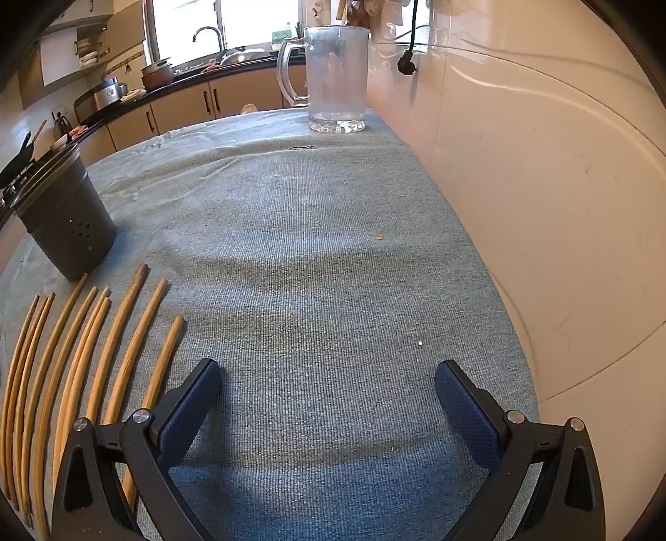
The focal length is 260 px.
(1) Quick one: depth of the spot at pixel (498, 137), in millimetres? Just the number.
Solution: 222
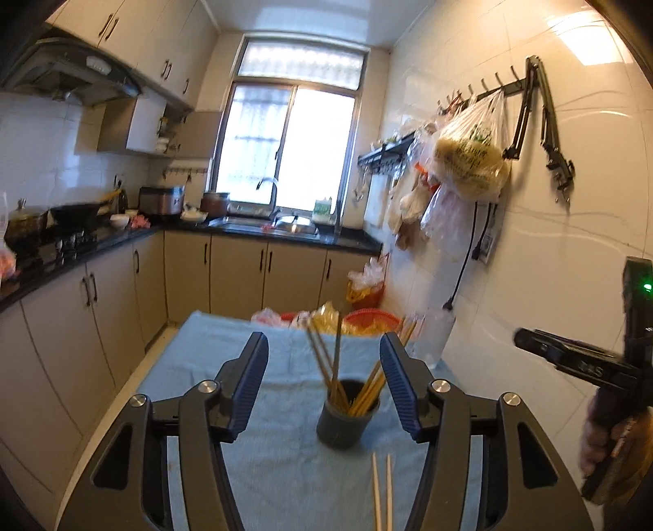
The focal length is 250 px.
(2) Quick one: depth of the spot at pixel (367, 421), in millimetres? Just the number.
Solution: 319
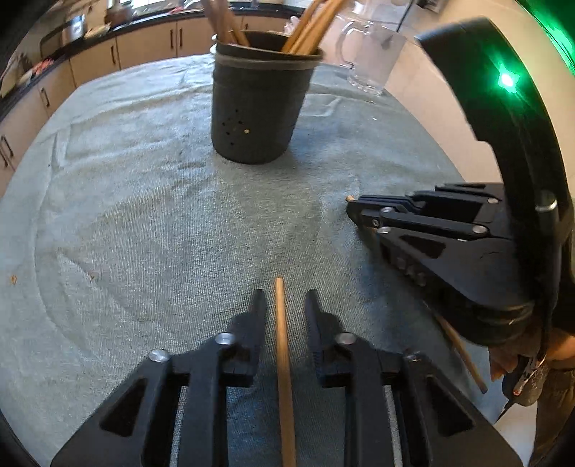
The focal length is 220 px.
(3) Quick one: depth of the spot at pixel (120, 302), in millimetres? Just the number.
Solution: 107
